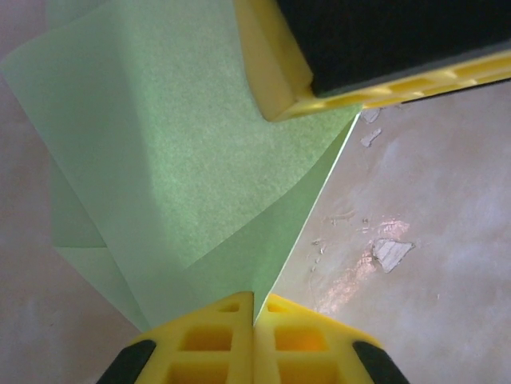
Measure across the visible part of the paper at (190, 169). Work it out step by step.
Real size ≈ 12.5 cm
Endpoints: (34, 40), (289, 251)
Size in the image = √((289 − 34)² + (251 − 40)²) = 331 px
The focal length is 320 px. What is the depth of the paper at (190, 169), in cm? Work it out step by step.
Distance = focal length × real size ÷ size in the image = 320 × 12.5 ÷ 331 = 12.1 cm
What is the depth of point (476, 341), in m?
0.13
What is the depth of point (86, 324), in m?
0.11
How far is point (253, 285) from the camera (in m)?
0.12
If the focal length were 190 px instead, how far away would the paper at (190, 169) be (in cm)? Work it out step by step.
Distance = focal length × real size ÷ size in the image = 190 × 12.5 ÷ 331 = 7.2 cm
